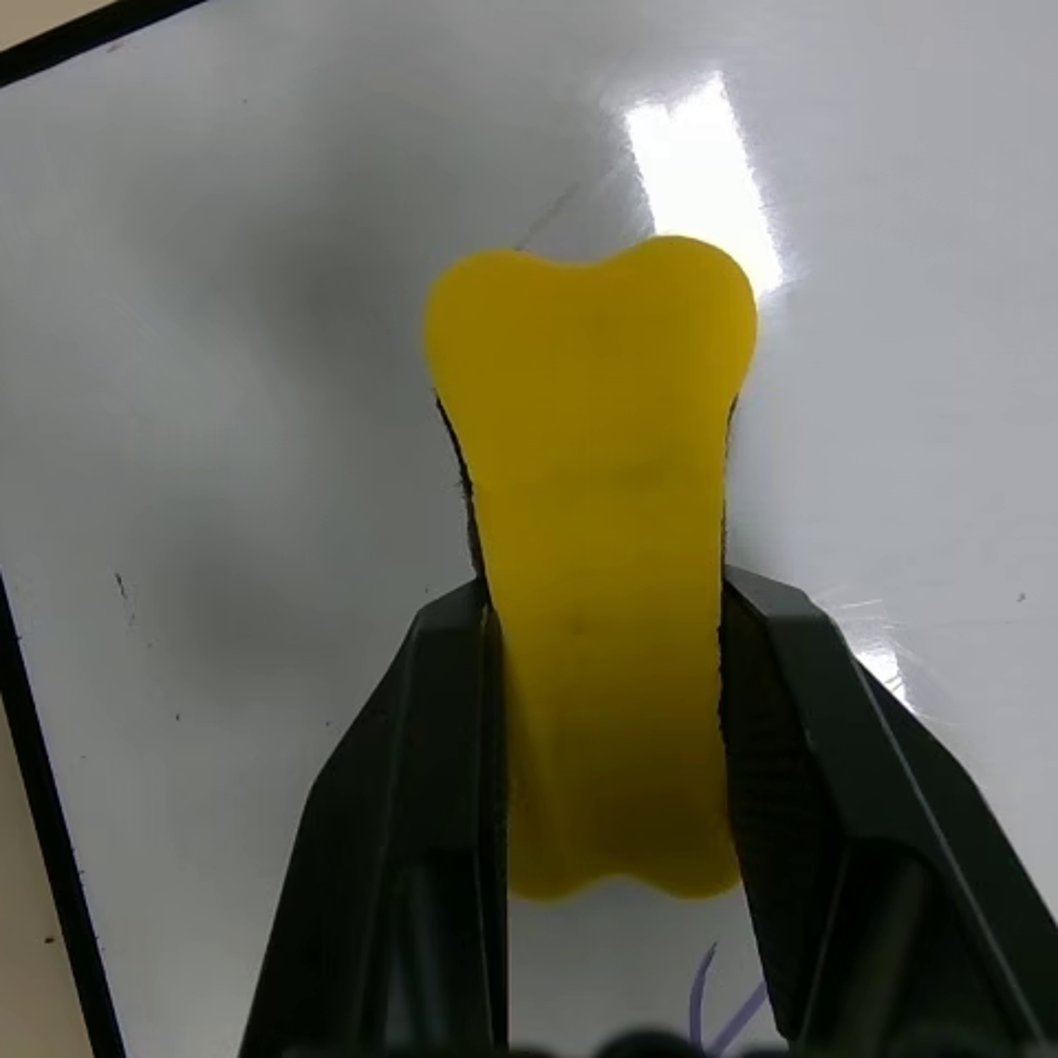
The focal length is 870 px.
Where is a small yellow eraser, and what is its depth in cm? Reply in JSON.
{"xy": [589, 380], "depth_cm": 8.1}
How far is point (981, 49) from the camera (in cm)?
9.6
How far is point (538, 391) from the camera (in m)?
0.081
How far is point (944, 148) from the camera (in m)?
0.098
